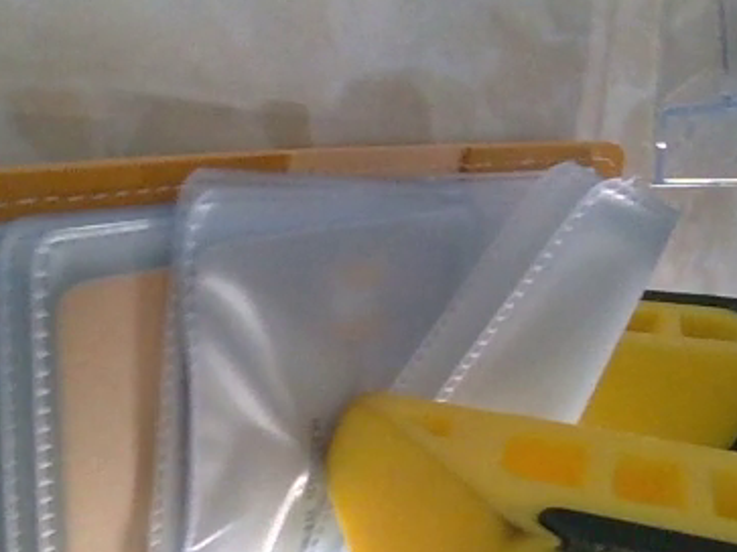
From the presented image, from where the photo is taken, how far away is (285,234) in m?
0.10

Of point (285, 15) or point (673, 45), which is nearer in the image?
point (285, 15)

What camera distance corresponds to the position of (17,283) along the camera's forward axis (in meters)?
0.08

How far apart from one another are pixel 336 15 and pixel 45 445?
0.235ft

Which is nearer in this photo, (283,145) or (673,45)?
(283,145)

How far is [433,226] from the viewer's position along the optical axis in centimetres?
12.2

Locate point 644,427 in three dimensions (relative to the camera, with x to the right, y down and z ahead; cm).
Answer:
(4.6, 2.6, 13.6)

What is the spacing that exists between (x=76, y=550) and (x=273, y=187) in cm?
5.0

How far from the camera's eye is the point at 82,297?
3.27 inches

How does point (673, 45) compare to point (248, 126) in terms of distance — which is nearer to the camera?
point (248, 126)

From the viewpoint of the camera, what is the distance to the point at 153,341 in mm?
92

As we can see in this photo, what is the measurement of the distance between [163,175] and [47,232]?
0.060 ft

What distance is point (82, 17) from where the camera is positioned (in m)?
0.09

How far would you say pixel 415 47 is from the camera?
133mm

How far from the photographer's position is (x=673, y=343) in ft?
0.43

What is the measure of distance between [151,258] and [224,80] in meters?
0.03

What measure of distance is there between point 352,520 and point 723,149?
0.675 ft

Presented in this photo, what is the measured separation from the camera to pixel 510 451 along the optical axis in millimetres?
102

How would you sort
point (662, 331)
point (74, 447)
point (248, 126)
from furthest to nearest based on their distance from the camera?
point (662, 331)
point (248, 126)
point (74, 447)

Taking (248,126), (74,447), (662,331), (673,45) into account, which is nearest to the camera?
(74,447)

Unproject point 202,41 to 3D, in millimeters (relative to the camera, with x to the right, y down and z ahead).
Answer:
(-21, -29, 100)

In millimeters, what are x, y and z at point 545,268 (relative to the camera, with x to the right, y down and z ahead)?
(26, -1, 121)

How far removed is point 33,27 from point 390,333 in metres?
0.07
